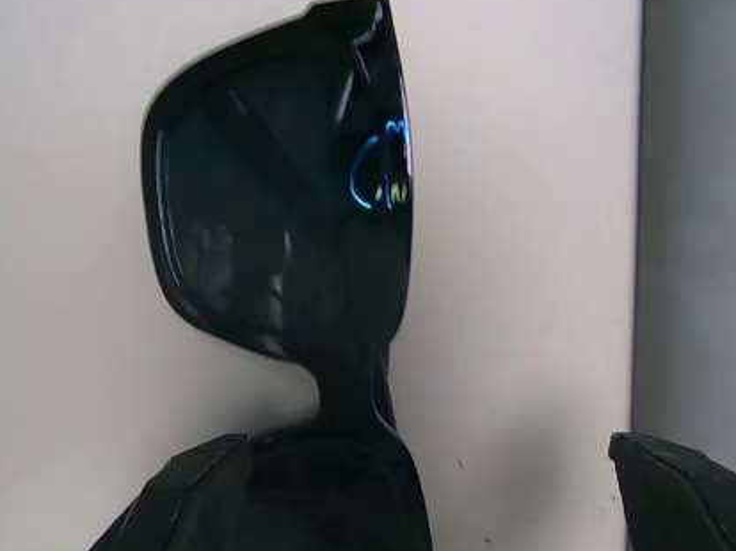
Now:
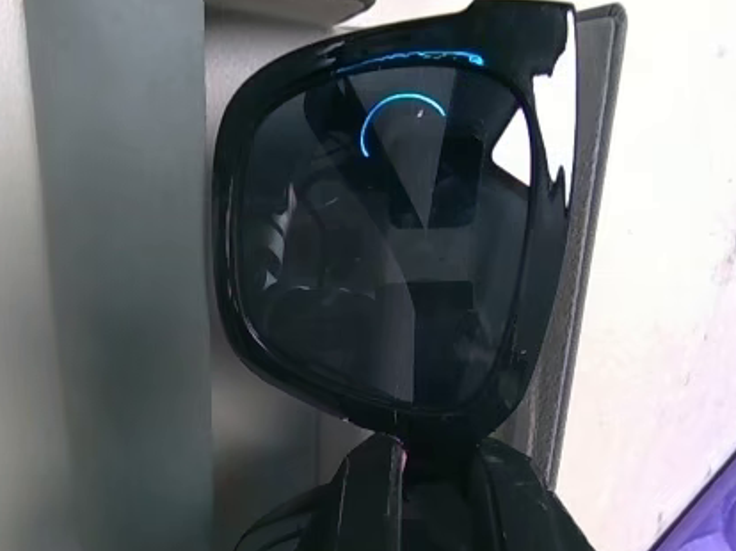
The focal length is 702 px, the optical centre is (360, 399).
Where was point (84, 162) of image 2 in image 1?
[716, 94]
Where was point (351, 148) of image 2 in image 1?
moved
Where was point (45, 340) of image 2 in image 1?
[632, 248]
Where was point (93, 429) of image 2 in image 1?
[697, 305]
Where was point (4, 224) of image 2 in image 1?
[617, 157]
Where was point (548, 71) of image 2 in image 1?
moved
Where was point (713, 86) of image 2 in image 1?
out of view
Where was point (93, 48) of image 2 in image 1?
out of view
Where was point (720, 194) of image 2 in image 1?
out of view
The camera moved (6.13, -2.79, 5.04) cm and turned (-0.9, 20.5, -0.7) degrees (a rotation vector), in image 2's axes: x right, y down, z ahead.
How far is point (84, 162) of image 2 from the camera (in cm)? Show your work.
Same point in image 1: (716, 94)
Lens distortion: small
Without the rotation = (716, 94) rotated by (0.9, -20.5, 0.7) degrees = (443, 116)
Disparity in x = 443 − 84 = 359 px
Pixels from centre = 443 − 360 = 83 px
Depth = (focal length × move right − pixels from centre × move ahead) / disparity = (702 × 6.13 − 83 × 5.04) / 359 = (4303.26 − 418.32) / 359 = 3884.94 / 359 = 10.8 cm
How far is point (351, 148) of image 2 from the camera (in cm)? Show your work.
Same point in image 1: it moved, so can't triangulate
Depth ≈ 10.2 cm
